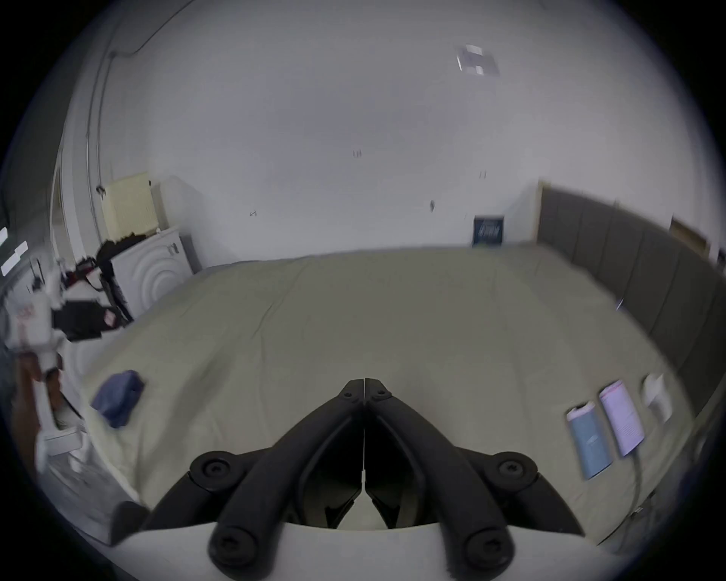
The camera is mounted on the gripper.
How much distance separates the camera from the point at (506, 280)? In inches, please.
27.7in.
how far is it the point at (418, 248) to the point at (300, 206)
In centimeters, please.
66.5cm.
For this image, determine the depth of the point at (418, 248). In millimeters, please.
1089mm.
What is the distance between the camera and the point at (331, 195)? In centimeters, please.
101.8cm.
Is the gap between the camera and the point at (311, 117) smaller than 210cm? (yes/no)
Yes.
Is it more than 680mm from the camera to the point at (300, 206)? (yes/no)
Yes.
